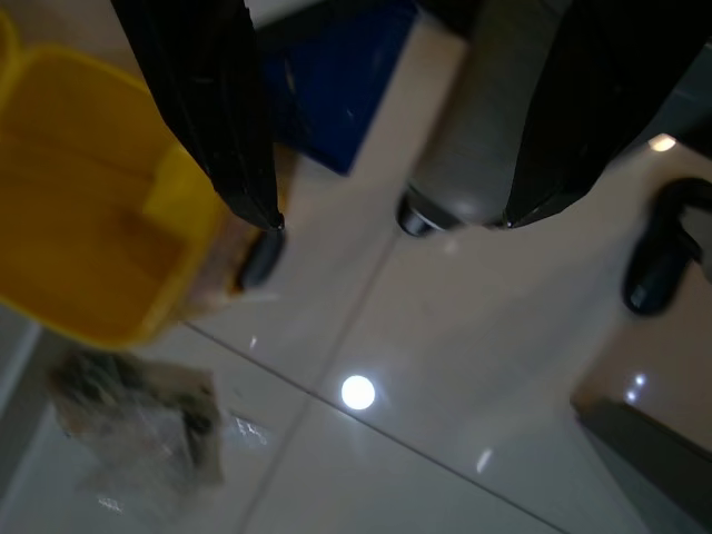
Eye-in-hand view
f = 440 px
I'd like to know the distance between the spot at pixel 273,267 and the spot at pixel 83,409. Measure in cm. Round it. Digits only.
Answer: 35
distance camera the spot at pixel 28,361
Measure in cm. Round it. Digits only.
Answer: 62
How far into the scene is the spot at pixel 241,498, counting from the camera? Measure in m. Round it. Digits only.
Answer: 0.70
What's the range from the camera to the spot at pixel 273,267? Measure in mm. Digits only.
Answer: 668
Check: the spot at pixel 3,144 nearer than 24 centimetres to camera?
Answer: no
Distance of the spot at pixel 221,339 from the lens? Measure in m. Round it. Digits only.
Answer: 0.69
